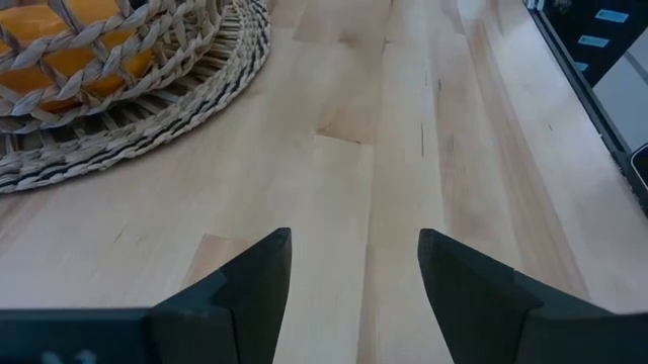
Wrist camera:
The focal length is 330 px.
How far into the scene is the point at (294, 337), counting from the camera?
approximately 6.1 in
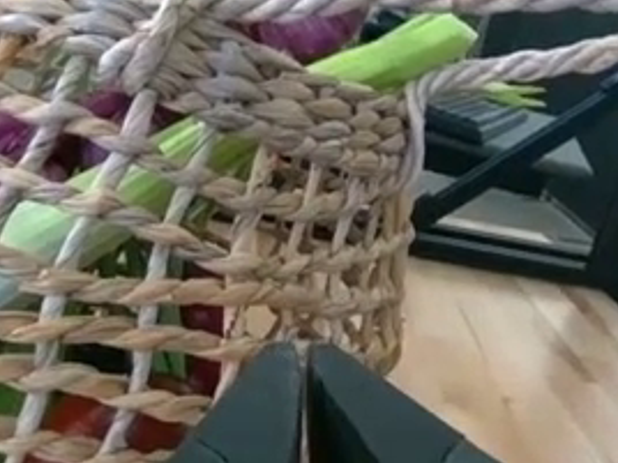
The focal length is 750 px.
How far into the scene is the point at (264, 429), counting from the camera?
approximately 3.0 in
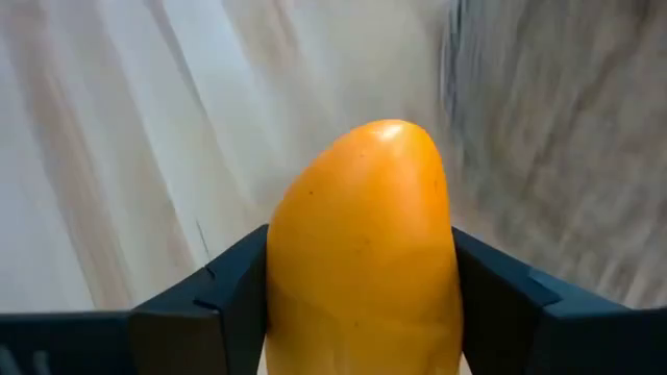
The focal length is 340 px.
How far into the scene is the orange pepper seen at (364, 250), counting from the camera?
approximately 3.0 in
